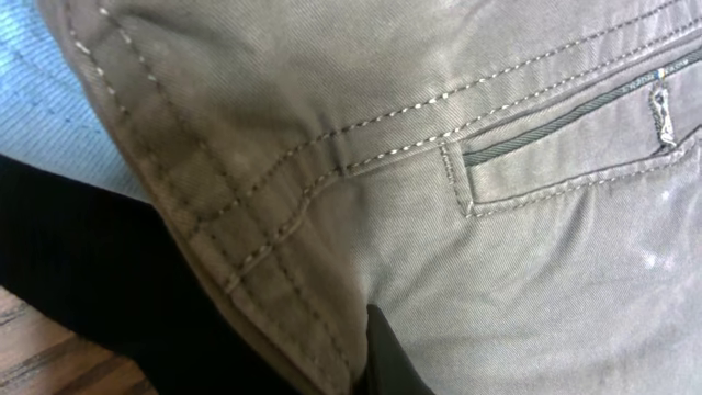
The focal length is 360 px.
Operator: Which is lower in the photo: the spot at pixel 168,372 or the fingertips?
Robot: the spot at pixel 168,372
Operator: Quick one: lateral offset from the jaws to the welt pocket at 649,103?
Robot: 9.3 cm right
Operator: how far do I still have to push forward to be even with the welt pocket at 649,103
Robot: approximately 3.9 cm
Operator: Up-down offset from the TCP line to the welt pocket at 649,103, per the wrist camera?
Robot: 5.2 cm up
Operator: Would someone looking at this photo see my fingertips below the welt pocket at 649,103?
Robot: yes
